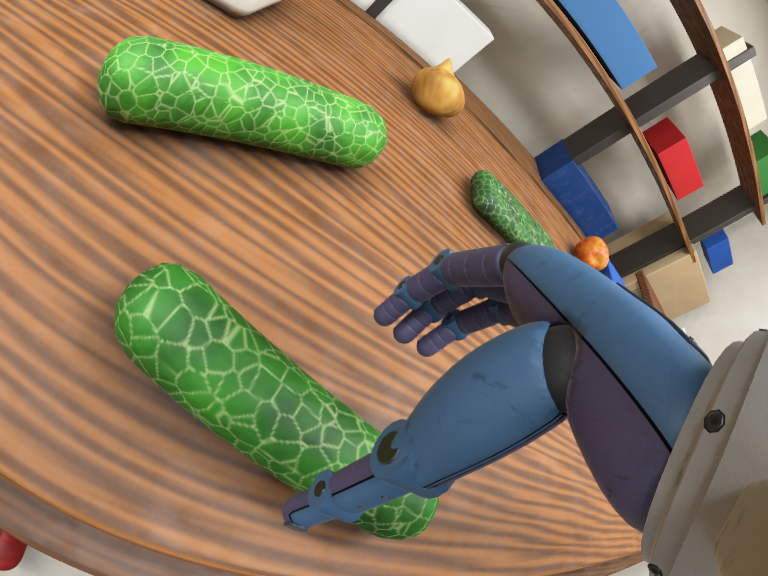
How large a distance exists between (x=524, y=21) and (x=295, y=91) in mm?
1779

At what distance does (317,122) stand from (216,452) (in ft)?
1.005

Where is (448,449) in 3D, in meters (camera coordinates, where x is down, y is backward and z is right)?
(0.042, -0.089, 0.017)

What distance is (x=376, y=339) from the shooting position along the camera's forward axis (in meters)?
0.365

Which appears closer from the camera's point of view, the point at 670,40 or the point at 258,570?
the point at 258,570

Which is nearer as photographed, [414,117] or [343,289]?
[343,289]

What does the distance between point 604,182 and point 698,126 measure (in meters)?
0.782

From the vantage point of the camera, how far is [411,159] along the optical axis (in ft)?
1.863

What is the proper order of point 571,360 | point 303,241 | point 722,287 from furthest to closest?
1. point 722,287
2. point 303,241
3. point 571,360

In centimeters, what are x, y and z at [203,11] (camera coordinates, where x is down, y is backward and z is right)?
(-40.5, -38.9, -26.4)

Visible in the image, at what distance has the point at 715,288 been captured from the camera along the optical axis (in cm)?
198.9

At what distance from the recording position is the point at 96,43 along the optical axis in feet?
0.843

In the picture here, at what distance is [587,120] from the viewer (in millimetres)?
1769

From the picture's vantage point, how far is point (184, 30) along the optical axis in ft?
1.155

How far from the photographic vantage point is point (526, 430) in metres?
0.081

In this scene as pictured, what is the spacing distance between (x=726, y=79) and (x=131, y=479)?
2047 mm

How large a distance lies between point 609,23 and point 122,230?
5.173 feet

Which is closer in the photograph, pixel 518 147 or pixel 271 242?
pixel 271 242

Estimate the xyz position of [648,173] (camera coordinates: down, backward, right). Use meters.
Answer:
(-0.751, -1.913, 1.734)

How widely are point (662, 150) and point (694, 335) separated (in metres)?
1.551

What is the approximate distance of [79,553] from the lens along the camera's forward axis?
15.2 cm

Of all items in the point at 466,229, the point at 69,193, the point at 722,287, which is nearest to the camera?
the point at 69,193

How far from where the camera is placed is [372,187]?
1.527ft
